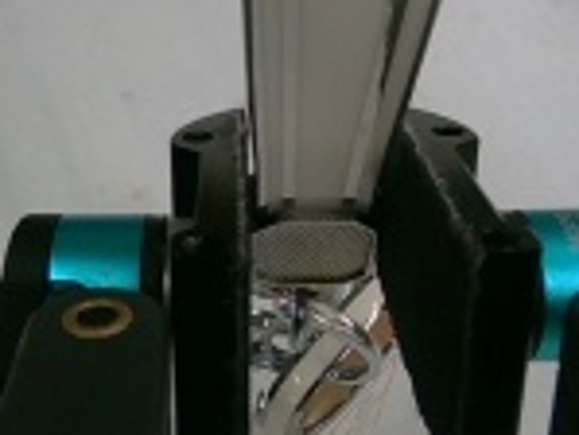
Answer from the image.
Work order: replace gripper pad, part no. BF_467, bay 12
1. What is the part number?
BF_467
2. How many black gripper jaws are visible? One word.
Two
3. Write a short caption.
A gripper closes around a pale, silver-edged object with shiny metal parts below it.
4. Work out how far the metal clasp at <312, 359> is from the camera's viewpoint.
5.3 inches
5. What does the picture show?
Two black jaws with teal fittings sit on either side of a long pale object and some shiny chrome-like pieces, against a light grey background.
